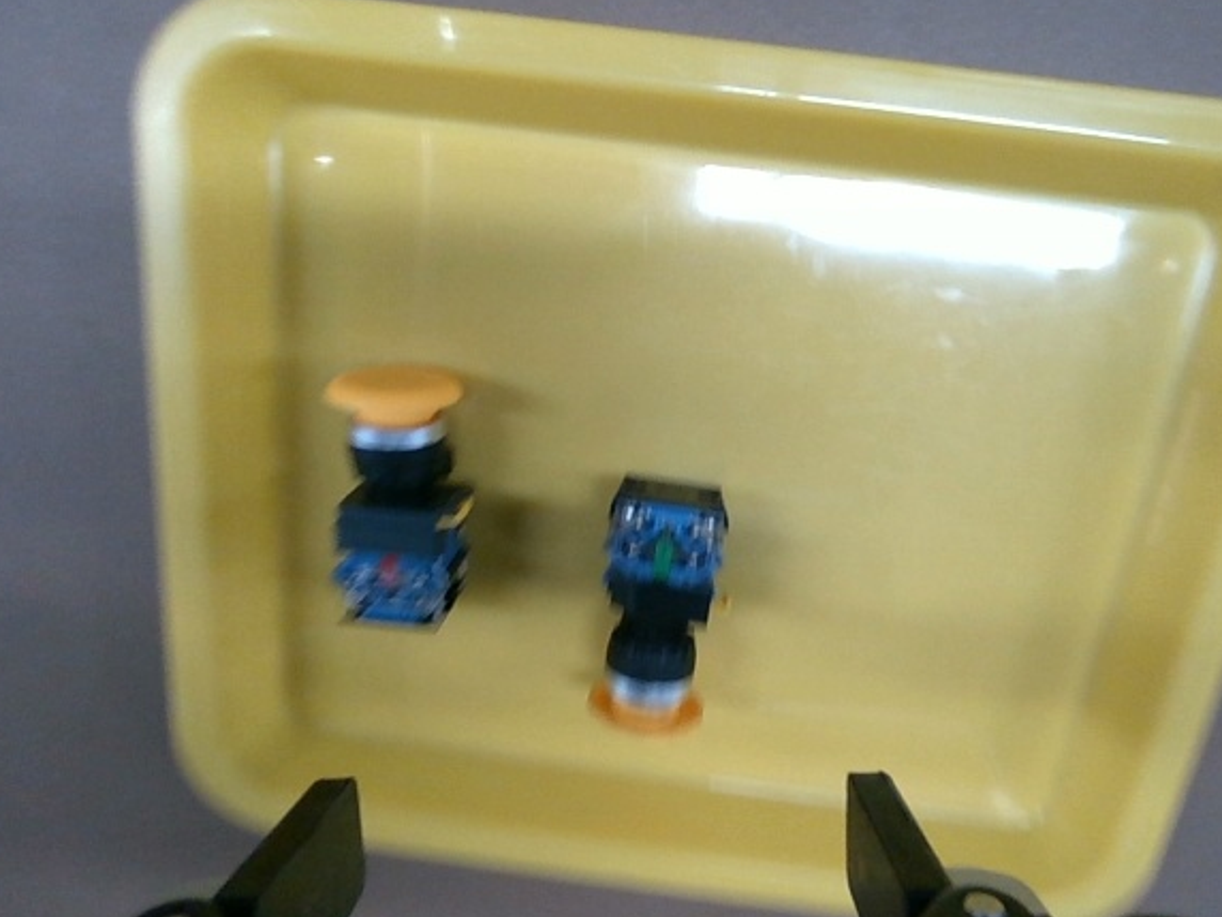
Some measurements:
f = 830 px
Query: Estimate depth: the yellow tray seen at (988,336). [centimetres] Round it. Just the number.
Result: 25
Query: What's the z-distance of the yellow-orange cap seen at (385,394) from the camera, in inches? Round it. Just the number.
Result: 9
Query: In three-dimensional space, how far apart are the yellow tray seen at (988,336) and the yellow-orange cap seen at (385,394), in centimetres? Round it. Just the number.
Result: 18
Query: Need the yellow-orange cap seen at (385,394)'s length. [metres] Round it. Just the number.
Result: 0.04
